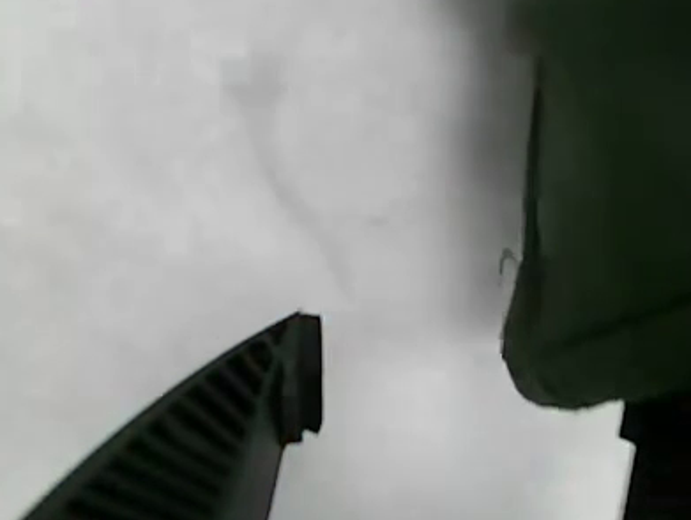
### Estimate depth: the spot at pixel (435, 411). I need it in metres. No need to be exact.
0.16 m

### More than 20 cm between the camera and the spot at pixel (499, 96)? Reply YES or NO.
NO

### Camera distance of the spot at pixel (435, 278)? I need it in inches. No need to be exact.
6 in

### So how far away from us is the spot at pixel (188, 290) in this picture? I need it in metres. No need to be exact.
0.15 m

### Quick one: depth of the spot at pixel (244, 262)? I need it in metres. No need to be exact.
0.15 m

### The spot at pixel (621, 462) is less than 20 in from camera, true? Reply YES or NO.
YES

